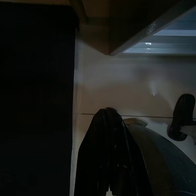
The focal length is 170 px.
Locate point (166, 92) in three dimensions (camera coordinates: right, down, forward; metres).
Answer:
(0.269, -0.020, 0.658)

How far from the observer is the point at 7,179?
714mm

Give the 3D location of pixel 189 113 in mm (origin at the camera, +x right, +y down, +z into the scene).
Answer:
(359, 60, 656)

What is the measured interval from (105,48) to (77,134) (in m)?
0.362

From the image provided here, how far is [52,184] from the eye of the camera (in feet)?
2.343

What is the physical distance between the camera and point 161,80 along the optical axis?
65.0cm

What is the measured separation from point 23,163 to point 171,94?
669mm

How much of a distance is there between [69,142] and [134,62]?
411 mm

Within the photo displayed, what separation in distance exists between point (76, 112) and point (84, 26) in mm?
331

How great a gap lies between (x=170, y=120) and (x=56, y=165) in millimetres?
507

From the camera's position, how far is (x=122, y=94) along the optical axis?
25.86 inches

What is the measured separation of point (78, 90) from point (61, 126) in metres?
0.161

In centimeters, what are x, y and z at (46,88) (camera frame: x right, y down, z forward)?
(-20.0, -3.7, 64.4)

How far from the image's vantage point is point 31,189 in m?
0.720

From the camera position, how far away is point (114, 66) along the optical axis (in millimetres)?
639

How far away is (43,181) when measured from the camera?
71.2cm

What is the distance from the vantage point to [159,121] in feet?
2.209

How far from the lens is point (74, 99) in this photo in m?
0.657
